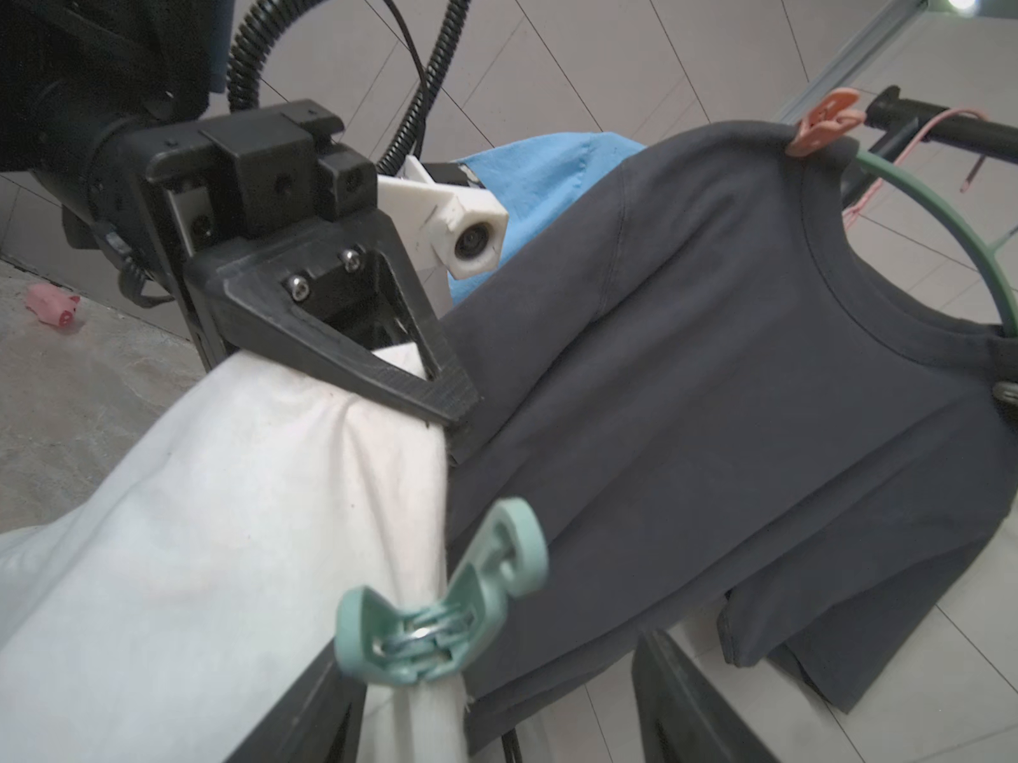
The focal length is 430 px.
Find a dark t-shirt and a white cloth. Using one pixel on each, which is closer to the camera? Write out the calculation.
Dark t-shirt: pixel (747, 427), depth ≈ 33.2 cm
White cloth: pixel (119, 634), depth ≈ 9.2 cm
Compare the depths: 9.2 < 33.2
Answer: white cloth
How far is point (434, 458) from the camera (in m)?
0.12
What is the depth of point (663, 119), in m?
0.59
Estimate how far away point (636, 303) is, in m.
0.33
